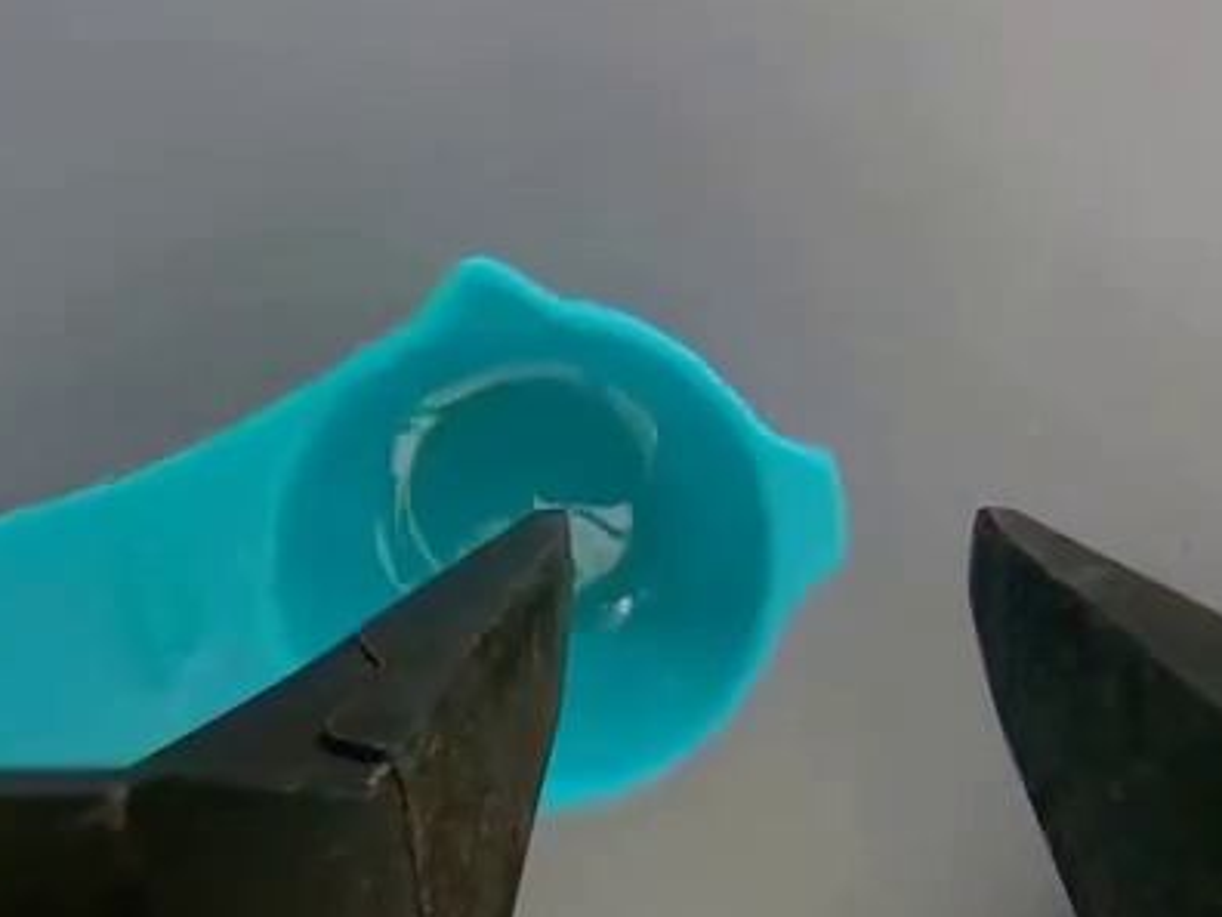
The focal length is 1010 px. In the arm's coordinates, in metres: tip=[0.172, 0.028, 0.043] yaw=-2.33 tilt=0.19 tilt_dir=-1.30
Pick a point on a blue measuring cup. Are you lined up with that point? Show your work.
Blue measuring cup: at (32, 640)
Where the gripper would land: (766, 516)
Offset right in the picture ~ -0.094 m
Offset up in the picture ~ -0.016 m
Picture right, in the arm's axes = (cos(yaw), sin(yaw)) = (cos(-2.33), sin(-2.33)) = (-0.688, -0.725)
Picture up, in the arm's axes = (-sin(yaw), cos(yaw)) = (0.725, -0.688)
Move = offset right * picture right + offset up * picture up = -0.094 * (-0.688, -0.725) + (-0.016) * (0.725, -0.688) = (0.053, 0.079) m
New position = tip + move = (0.172, 0.028) + (0.053, 0.079) = (0.225, 0.107) m
Length of the move = sqrt(0.053**2 + 0.079**2) = 0.095 m
Lined up (within 0.02 m)? 0.095 >= 0.02, so no
